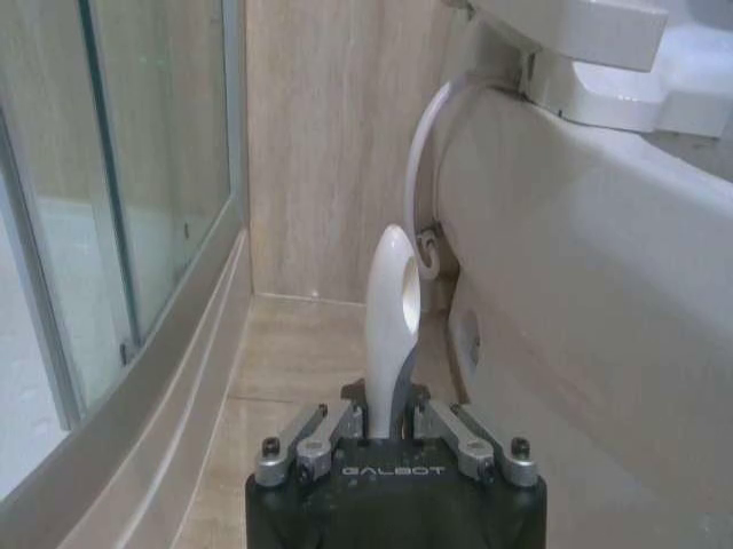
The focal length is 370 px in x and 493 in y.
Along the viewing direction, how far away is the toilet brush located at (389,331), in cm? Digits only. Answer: 16.1
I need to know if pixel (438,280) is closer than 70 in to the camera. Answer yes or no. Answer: Yes.
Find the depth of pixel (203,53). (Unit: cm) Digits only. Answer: 59.0
